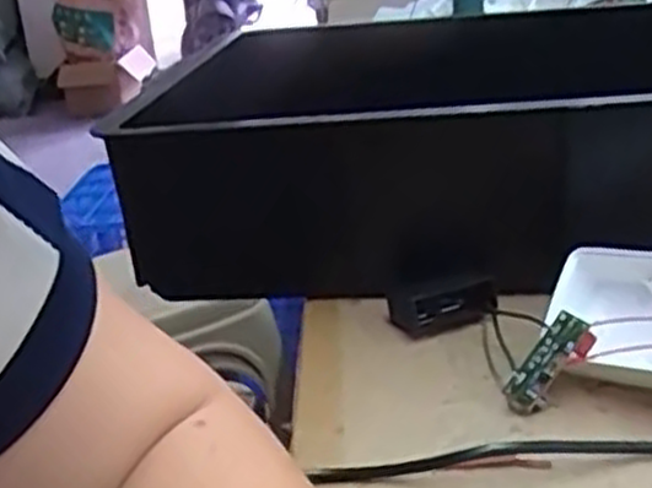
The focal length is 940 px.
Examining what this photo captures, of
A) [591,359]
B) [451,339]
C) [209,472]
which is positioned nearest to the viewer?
[209,472]

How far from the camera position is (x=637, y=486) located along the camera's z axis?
346mm

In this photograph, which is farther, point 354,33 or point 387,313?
point 354,33

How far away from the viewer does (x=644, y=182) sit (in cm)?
46.0

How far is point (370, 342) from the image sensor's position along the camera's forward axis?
0.475 m

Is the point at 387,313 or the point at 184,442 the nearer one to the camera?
the point at 184,442

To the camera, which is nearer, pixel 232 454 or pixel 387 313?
pixel 232 454

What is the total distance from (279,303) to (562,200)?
0.169 m

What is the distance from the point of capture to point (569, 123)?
1.510 feet

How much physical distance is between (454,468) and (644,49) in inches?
18.43

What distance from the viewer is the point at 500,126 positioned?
1.538 feet

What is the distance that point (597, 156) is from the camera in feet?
1.530

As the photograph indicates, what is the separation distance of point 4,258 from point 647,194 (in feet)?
1.099

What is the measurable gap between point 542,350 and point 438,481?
3.14 inches

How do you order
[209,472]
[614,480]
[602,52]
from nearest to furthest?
[209,472], [614,480], [602,52]

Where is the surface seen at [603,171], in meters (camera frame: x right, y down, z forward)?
(0.138, -0.036, 0.466)

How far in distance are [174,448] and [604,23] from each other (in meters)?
0.615

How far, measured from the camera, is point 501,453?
1.184ft

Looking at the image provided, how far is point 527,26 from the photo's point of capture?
0.768m

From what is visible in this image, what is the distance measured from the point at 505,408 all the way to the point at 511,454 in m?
0.044

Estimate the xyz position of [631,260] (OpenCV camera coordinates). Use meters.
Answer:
(0.137, 0.007, 0.420)

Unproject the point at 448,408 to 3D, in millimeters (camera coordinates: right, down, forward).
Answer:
(53, 71, 403)

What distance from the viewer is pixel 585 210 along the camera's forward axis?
1.534 ft
